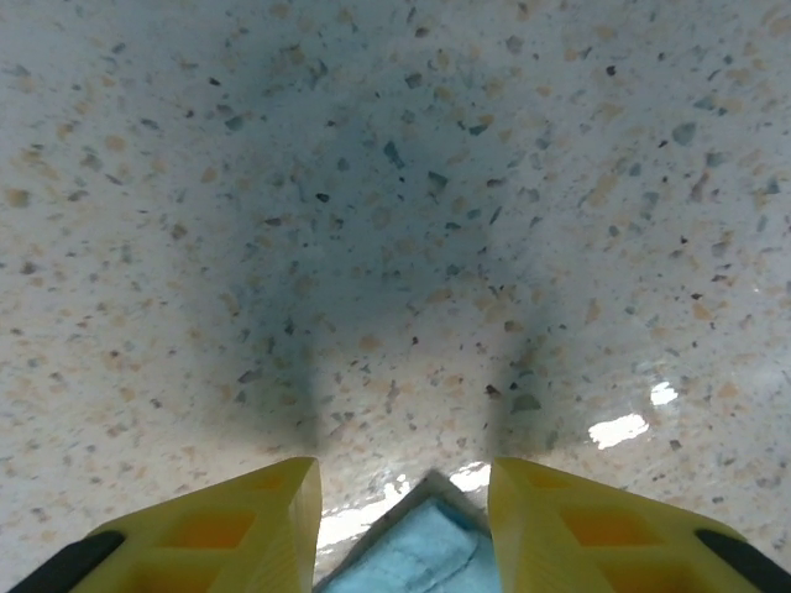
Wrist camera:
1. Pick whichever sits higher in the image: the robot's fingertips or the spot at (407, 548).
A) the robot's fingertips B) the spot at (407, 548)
A) the robot's fingertips
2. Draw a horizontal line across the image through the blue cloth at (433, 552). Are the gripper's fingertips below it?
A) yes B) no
B) no
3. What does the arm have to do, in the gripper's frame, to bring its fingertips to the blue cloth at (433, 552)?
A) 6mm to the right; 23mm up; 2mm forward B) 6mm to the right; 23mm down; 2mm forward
B) 6mm to the right; 23mm down; 2mm forward
